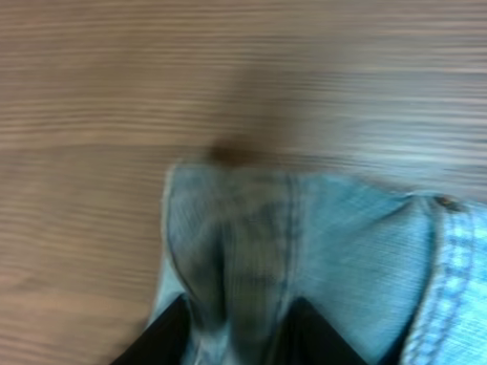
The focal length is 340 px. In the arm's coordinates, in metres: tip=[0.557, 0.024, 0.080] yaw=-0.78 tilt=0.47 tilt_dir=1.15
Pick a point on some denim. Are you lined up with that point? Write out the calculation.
Denim: pixel (456, 266)
Where the gripper would land: (269, 253)
Offset right in the picture ≈ 0.083 m
Offset up in the picture ≈ 0.000 m
Picture right, in the arm's axes = (cos(yaw), sin(yaw)) = (cos(-0.78), sin(-0.78)) = (0.711, -0.703)
Picture up, in the arm's axes = (-sin(yaw), cos(yaw)) = (0.703, 0.711)
Move = offset right × picture right + offset up × picture up = 0.083 × (0.711, -0.703) + 0.000 × (0.703, 0.711) = (0.059, -0.058) m
Target = tip + move = (0.557, 0.024) + (0.059, -0.058) = (0.616, -0.034) m
Distance to move = √(0.059² + (-0.058)²) = 0.083 m
Lined up (within 0.02 m)? 0.083 ≥ 0.02, so no
